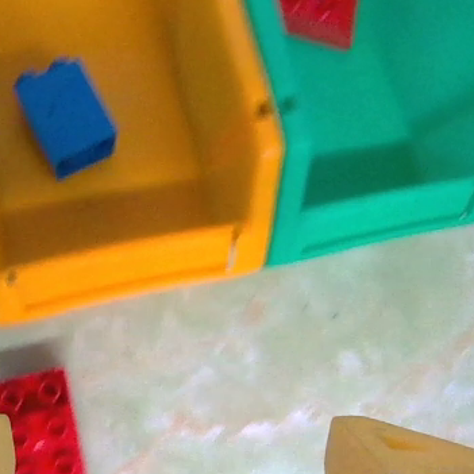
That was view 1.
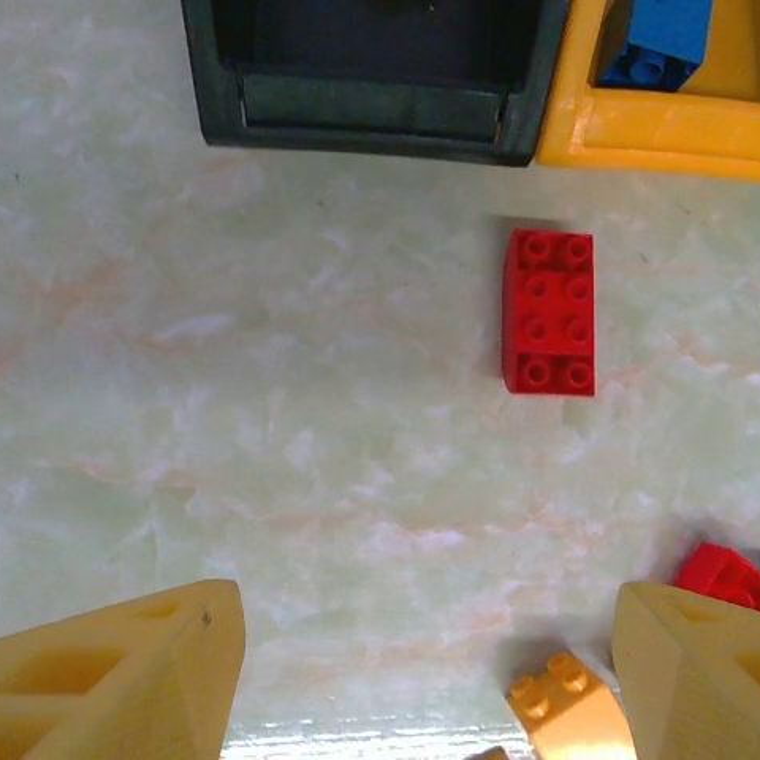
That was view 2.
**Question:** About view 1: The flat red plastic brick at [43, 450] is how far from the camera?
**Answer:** 22.1 centimetres

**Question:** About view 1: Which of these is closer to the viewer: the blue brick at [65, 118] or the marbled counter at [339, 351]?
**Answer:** the blue brick

